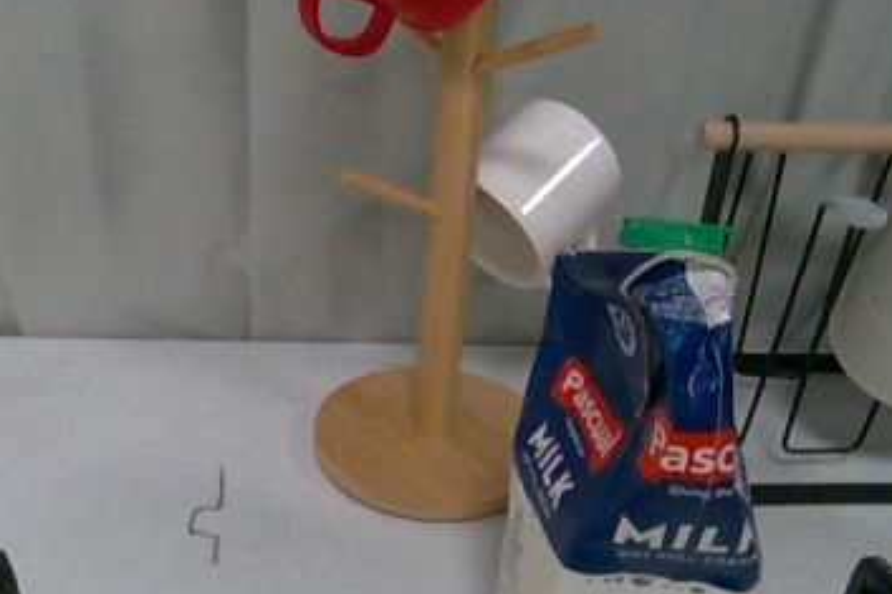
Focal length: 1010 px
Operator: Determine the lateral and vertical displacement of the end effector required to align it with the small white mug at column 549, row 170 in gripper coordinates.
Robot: 0.099 meters to the right, 0.093 meters down.
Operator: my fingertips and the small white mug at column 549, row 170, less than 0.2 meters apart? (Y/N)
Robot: N.
